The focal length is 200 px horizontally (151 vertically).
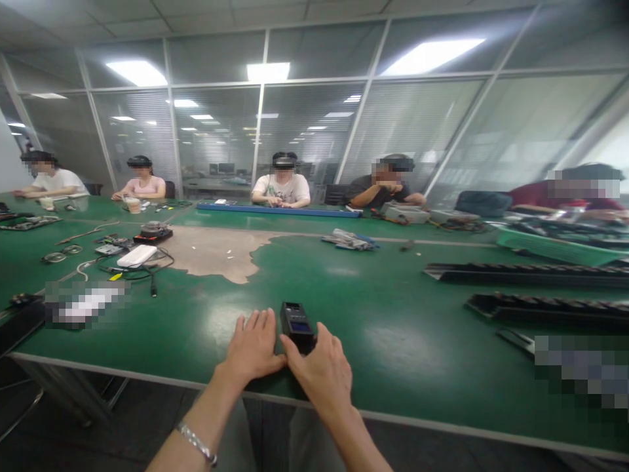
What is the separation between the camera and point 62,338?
0.24 metres

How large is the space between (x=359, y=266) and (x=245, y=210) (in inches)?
34.90

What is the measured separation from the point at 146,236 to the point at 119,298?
414mm

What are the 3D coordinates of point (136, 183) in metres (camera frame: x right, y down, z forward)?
(-1.961, -0.835, 1.774)

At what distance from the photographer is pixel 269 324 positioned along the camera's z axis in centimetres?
41.7

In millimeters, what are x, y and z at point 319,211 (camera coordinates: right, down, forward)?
(20, -241, 1631)

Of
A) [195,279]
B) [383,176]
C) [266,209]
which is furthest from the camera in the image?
[383,176]

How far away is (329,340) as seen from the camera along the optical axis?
15.51 inches

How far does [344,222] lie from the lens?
5.731 ft

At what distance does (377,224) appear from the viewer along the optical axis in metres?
1.71

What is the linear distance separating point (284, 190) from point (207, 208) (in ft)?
2.78

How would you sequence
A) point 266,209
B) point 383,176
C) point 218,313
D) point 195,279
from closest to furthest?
point 218,313 < point 195,279 < point 266,209 < point 383,176

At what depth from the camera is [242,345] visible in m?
0.34

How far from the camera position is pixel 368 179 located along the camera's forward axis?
85.29 inches

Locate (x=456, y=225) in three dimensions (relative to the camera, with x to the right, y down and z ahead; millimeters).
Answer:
(830, -96, 1807)

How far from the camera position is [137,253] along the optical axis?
536 mm

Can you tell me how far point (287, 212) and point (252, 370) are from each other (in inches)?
53.14

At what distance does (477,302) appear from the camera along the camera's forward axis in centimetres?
78.3

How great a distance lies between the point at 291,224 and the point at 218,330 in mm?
1353

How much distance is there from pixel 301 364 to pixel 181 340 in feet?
0.75

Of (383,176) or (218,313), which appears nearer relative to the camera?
(218,313)
